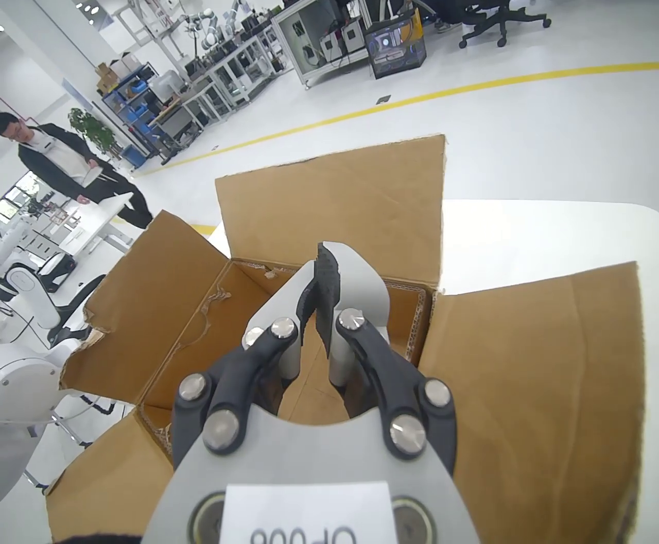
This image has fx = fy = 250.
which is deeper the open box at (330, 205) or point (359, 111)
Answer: Point (359, 111)
